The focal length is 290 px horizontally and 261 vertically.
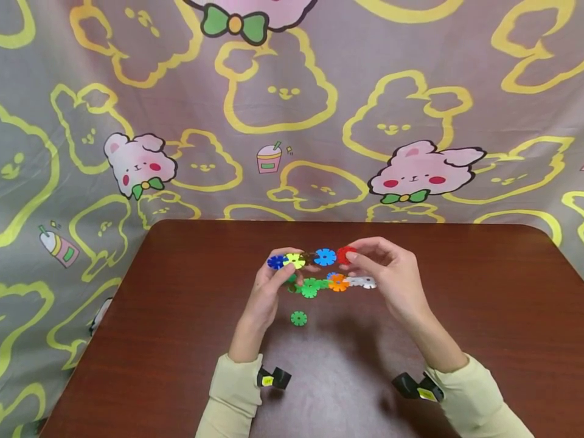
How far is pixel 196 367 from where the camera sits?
528mm

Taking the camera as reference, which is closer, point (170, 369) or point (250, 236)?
point (170, 369)

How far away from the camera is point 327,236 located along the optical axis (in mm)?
814

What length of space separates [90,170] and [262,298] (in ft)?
1.344

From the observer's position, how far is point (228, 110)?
0.509m

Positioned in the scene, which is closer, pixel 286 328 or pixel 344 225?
pixel 286 328

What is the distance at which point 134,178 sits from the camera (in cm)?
65.9

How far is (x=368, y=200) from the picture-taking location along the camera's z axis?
0.717 m

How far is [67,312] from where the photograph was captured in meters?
0.465

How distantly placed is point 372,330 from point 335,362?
0.337ft

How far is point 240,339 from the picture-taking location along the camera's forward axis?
0.416 metres

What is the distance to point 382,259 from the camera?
43.9 centimetres

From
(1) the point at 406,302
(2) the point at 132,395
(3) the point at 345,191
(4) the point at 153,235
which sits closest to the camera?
(1) the point at 406,302

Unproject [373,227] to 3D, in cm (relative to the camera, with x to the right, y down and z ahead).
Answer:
(21.4, 2.4, 80.6)

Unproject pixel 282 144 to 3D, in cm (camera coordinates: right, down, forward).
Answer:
(-2.1, -17.1, 59.5)

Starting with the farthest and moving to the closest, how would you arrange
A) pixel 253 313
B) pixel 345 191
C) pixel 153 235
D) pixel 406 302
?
pixel 153 235 > pixel 345 191 > pixel 253 313 > pixel 406 302

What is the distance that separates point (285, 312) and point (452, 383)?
1.048 ft

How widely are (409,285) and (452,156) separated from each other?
34.2 centimetres

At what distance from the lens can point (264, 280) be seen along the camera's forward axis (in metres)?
0.432

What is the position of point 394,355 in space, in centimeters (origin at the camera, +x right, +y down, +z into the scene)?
(18.3, 27.5, 55.1)

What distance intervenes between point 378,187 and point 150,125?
51.6 centimetres

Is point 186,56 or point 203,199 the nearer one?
point 186,56

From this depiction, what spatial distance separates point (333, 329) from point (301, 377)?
11.8 centimetres
